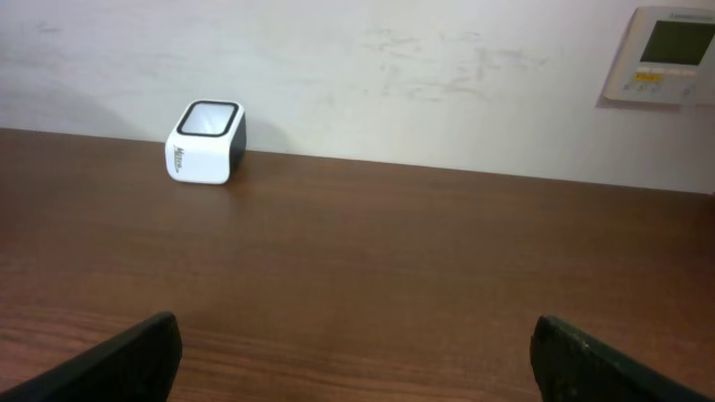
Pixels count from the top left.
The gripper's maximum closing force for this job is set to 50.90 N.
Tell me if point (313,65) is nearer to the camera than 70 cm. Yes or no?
Yes
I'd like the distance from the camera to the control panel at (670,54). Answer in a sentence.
The picture puts the control panel at (670,54) at a depth of 50.7 cm.
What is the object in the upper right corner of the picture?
It is a white wall-mounted control panel with a dark display.
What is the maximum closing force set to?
50.90 N
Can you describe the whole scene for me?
A dark brown wooden surface stands against a pale, scuffed wall. A small white and black box-shaped device sits near the wall on the left, and a white panel with a screen is mounted on the wall at the right. Two black gripper fingers show at the bottom corners, and the rest of the surface in view is empty.
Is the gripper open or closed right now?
The gripper is open, with its two fingers wide apart.
